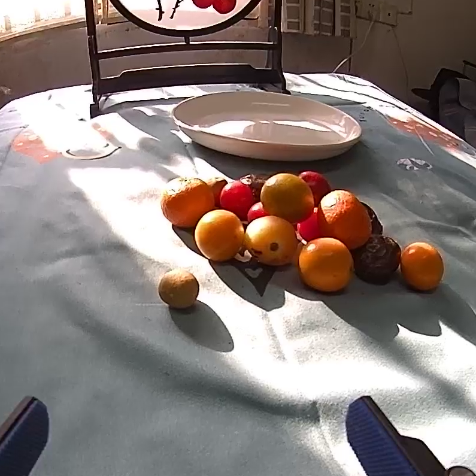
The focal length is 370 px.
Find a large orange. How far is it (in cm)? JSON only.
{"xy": [187, 199], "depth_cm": 29.2}
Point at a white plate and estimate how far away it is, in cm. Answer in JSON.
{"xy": [260, 126], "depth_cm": 48.1}
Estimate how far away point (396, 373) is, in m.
0.19
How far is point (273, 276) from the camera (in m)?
0.26
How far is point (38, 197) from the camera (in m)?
0.35
